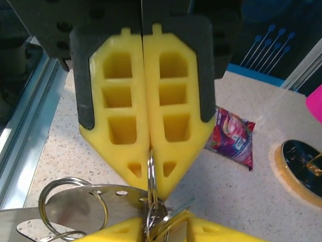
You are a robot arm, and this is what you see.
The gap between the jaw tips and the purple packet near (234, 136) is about 37cm.
